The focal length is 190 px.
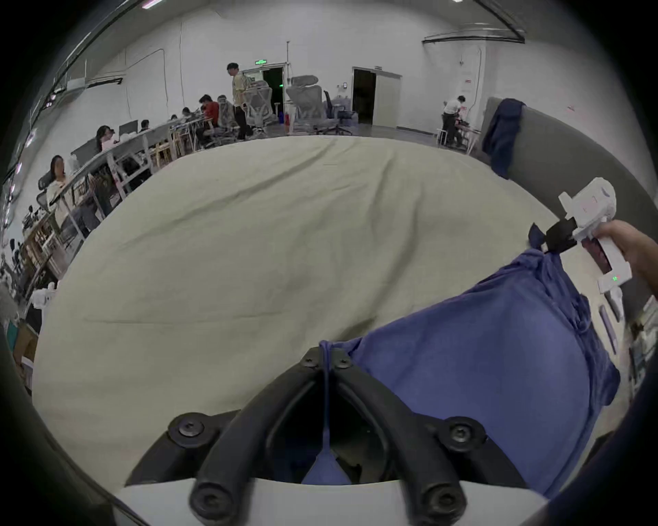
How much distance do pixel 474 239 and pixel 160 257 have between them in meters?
0.539

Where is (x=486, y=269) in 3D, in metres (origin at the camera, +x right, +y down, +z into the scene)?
(0.247, 0.008, 0.243)

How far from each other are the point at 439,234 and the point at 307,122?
273.5 cm

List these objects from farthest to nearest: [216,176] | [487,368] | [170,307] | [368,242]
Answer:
[216,176] > [368,242] > [170,307] > [487,368]

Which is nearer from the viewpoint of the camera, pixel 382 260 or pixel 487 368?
pixel 487 368

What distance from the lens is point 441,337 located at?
164 millimetres

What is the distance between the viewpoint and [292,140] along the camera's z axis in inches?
30.84

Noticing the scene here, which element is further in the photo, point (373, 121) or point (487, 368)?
point (373, 121)

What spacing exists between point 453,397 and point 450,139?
22.792 feet

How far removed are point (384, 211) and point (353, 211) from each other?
58mm

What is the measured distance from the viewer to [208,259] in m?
0.237

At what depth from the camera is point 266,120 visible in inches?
108.87

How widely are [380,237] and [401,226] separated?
0.179 ft

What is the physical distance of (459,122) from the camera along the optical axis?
3.956 m

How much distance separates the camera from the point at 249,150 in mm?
685

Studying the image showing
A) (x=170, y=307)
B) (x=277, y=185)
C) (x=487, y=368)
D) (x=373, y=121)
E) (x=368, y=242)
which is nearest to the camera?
(x=487, y=368)

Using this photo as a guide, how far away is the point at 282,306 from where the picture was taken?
0.637ft

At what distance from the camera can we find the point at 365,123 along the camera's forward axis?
560.4 cm

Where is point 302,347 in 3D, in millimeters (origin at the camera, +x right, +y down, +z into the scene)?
(-24, 75, 165)

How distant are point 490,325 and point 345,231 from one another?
0.232 meters

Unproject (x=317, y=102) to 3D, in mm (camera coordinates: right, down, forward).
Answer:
(-145, -2103, 1974)

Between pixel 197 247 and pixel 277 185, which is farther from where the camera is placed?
pixel 277 185

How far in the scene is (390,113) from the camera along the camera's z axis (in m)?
5.282
